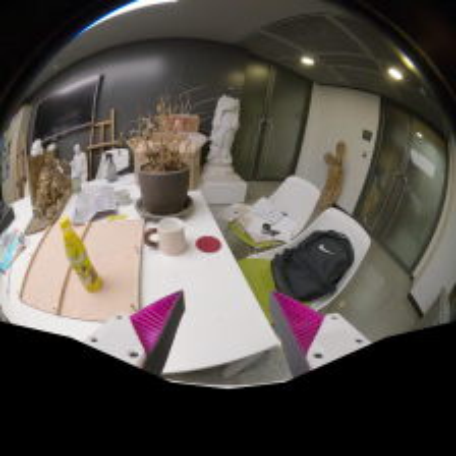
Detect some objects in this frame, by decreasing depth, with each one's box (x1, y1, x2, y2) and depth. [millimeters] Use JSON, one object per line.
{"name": "brown sculpture", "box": [318, 140, 346, 210], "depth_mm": 2905}
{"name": "white statue", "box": [208, 96, 240, 165], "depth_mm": 2095}
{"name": "wooden easel", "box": [88, 110, 118, 179], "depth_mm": 1913}
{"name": "white chair", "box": [228, 175, 322, 252], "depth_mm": 1321}
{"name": "cardboard box", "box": [128, 132, 202, 191], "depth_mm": 1003}
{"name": "white chair", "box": [246, 208, 370, 311], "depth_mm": 927}
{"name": "black backpack", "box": [271, 230, 354, 301], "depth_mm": 813}
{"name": "red round coaster", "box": [195, 236, 222, 252], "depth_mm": 640}
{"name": "white mug", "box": [145, 218, 185, 256], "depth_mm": 590}

